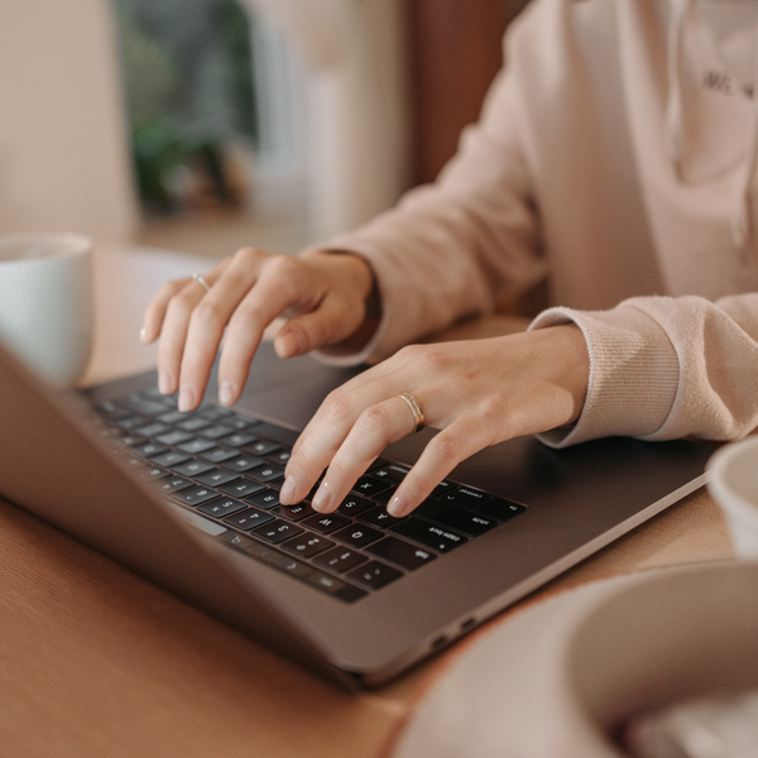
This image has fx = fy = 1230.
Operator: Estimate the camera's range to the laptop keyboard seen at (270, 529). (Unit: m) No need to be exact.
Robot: ~0.57 m.
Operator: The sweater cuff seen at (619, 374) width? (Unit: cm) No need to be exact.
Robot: ~8 cm.
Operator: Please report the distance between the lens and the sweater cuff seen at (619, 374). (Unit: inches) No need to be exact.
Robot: ~25 in.
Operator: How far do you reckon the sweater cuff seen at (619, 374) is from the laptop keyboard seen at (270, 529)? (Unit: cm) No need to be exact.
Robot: ~20 cm.
